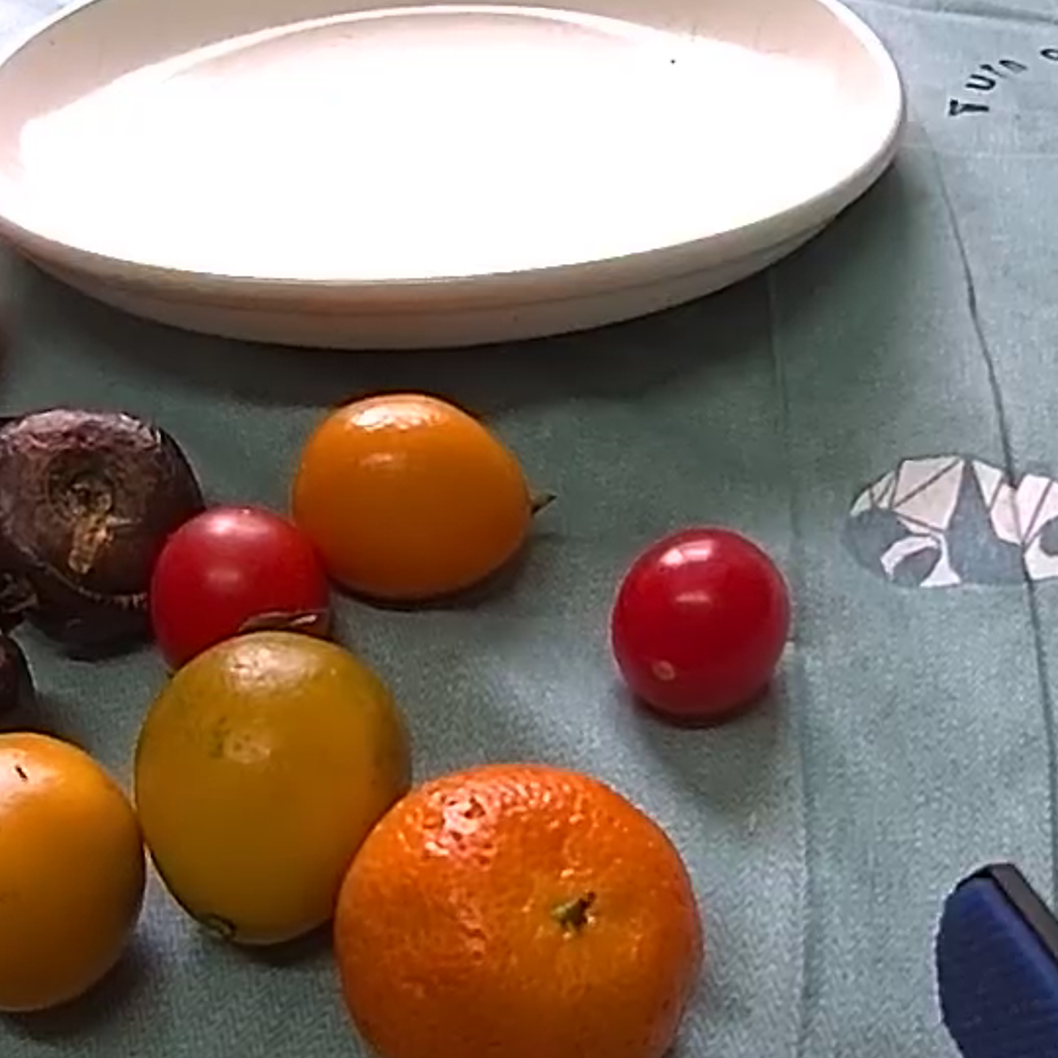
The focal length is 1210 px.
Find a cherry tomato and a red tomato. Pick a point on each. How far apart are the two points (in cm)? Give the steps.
Cherry tomato: pixel (236, 573), depth ≈ 18.6 cm
Red tomato: pixel (692, 616), depth ≈ 17.7 cm
Difference across the image ≈ 7.0 cm
Depth difference = 18.6 − 17.7 = 0.9 cm
Total distance = √(difference across the image² + depth difference²) = √(7.0² + 0.9²) = 7.1 cm
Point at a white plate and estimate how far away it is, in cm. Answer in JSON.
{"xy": [365, 130], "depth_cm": 33.2}
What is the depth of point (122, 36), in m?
0.362
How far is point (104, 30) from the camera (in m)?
0.359
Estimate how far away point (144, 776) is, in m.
0.157
